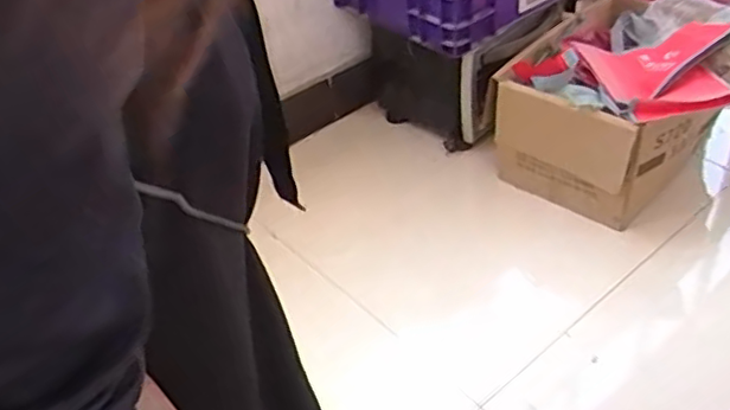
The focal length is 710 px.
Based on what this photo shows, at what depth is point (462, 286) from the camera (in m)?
1.515

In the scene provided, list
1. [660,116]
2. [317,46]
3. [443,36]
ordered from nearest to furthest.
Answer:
[660,116] → [443,36] → [317,46]

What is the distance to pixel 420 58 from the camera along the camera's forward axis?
1.526m

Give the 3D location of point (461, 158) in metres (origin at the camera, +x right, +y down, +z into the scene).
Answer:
(0.218, -0.106, 1.584)

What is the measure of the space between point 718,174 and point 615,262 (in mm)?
342

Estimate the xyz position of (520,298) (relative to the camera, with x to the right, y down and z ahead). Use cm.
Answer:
(31.7, 18.9, 142.3)

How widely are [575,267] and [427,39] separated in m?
0.539

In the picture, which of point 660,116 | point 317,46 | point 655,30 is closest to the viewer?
point 660,116

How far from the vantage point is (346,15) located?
5.193 ft

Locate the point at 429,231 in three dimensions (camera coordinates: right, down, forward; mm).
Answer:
(151, 62, 1645)

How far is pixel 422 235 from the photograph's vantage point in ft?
5.419

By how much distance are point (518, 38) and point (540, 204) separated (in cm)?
34.6

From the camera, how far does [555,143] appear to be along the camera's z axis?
4.326 feet

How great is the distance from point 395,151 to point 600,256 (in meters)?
0.551

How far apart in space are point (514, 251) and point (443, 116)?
336 millimetres

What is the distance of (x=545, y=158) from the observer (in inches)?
53.56

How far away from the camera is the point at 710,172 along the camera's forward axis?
4.845 ft

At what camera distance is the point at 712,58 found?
1.300m

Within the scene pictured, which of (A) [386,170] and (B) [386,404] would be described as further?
(A) [386,170]

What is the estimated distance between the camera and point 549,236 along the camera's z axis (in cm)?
144.2

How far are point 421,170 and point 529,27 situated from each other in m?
0.415

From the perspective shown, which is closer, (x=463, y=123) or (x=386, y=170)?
(x=463, y=123)

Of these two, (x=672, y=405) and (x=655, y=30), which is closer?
(x=672, y=405)
